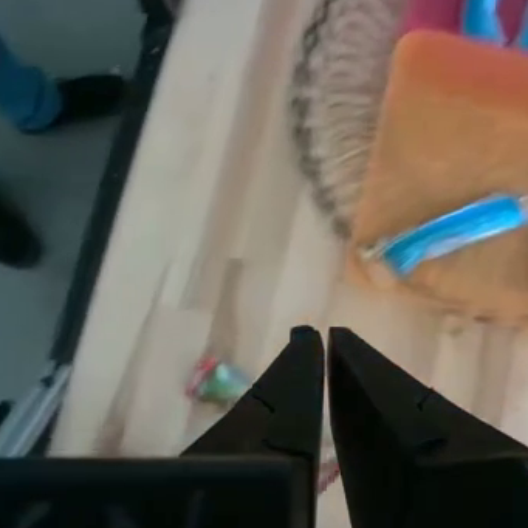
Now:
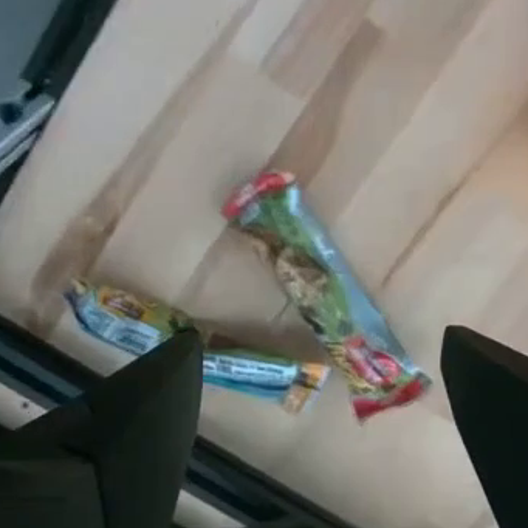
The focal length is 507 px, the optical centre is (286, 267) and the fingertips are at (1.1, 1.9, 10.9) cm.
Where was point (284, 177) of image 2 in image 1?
[213, 360]
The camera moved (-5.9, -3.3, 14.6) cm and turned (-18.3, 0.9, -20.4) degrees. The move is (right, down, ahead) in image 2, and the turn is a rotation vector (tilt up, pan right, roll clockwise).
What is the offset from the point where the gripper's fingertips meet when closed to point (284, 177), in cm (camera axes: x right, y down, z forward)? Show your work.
Match in image 1: (213, 360)
Lens distortion: small
With the camera's turn undone = (213, 360) rotated by (18.3, -0.9, 20.4) degrees = (206, 167)
Shift in x = 206 − 284 = -78 px
Pixels from centre = 206 − 286 = -80 px
Depth = (focal length × move right − pixels from centre × move ahead) / shift = (507 × (-5.9) − (-80) × 14.6) / (-78) = (-2991.3 − (-1168)) / (-78) = -1823.3 / (-78) = 23.4 cm
Right of the camera = (x − centre x) × depth / focal length = (284 − 286) × 23.4 / 507 = -0.1 cm
Down from the camera = (y − centre y) × depth / focal length = (177 − 267) × 23.4 / 507 = -4.2 cm
From the fingertips = (right, down, depth) − fingertips = (-0.1, -4.2, 23.4) − (1.1, 1.9, 10.9) = (-1.2, -6.1, 12.5) cm
Between the fingers? no
